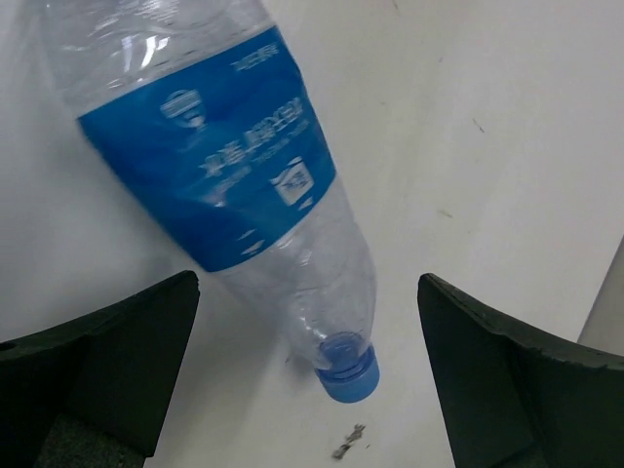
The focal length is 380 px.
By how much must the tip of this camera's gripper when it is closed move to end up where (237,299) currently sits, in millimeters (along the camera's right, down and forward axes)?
(-36, 15, 44)

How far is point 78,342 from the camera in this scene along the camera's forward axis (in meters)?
0.080

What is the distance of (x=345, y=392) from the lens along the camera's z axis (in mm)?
192

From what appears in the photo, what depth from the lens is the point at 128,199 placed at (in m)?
0.155

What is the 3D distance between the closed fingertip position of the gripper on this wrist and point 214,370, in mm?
85

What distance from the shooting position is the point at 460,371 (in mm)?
103

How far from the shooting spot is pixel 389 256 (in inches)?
9.60

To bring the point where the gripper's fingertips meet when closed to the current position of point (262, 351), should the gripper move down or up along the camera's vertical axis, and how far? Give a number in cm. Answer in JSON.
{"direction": "down", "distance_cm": 4.6}

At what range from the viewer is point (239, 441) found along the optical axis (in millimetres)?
214

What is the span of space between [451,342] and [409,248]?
5.70 inches

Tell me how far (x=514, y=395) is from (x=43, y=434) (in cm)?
8.9

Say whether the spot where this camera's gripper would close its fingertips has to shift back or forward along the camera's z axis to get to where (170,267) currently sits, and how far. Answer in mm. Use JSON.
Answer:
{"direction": "forward", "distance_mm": 21}

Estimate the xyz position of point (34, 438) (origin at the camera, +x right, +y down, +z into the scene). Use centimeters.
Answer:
(-5.1, 3.7, 6.8)

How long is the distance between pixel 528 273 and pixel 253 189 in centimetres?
31.3

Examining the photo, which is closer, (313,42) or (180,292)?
(180,292)

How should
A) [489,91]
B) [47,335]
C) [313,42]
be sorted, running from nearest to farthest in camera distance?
[47,335] → [313,42] → [489,91]

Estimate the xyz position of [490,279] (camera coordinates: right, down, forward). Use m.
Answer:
(0.140, 0.040, 0.314)

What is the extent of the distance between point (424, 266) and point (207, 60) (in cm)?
19.8

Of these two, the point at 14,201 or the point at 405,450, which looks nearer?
the point at 14,201

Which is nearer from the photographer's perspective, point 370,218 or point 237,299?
point 237,299

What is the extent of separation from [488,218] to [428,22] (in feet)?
0.490

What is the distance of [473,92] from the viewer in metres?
0.250

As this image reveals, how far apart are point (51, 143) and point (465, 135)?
230mm

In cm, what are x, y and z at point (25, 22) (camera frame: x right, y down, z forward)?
(-9.8, -6.9, 12.6)

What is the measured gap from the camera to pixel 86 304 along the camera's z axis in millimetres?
155

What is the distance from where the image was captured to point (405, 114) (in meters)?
0.223

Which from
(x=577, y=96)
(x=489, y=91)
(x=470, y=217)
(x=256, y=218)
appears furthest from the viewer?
(x=577, y=96)
